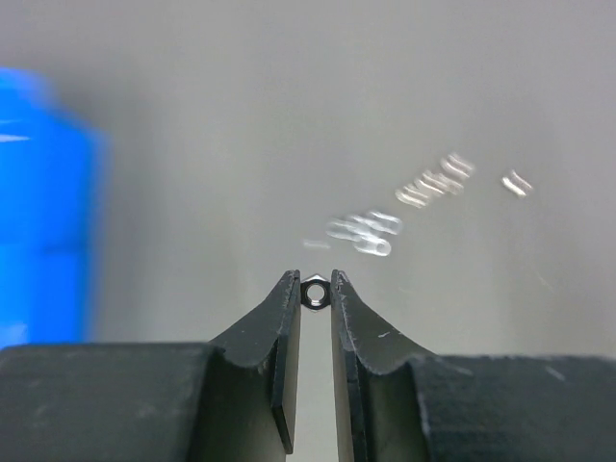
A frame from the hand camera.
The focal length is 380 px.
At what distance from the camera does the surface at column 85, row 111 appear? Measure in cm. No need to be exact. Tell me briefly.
The surface at column 85, row 111 appears at a camera distance of 28 centimetres.
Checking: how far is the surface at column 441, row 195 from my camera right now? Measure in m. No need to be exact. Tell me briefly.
The distance from the camera to the surface at column 441, row 195 is 0.30 metres.
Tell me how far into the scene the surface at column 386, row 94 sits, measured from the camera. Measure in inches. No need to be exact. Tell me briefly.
The surface at column 386, row 94 sits 12 inches from the camera.
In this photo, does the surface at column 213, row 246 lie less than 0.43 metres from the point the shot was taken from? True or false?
True
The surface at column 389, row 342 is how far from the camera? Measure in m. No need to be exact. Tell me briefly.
Along the camera's viewing axis, the surface at column 389, row 342 is 0.08 metres out.
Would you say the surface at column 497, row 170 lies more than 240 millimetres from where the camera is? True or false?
True
